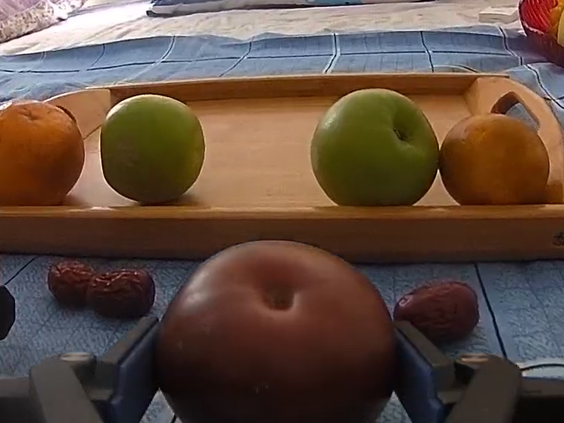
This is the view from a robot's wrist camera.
Seen from in front of a backlit sign showing this photo, does the dark brown fruit at (116, 292) appear to the left or right of the dark red apple?
left
Filling the blank in 'the dark brown fruit at (116, 292) is to the ___ of the dark red apple', which word makes it false, right or left?
right
If a camera's view just spans the dark brown fruit at (116, 292), would the dark red apple at that same distance fit inside it too?
no
Would the lens need a longer focus distance for the dark brown fruit at (116, 292) than for the dark red apple?
yes
If a depth map placed the dark red apple at the distance where the dark brown fruit at (116, 292) really is, would the mapped distance for the dark red apple be too high or too low?
too high
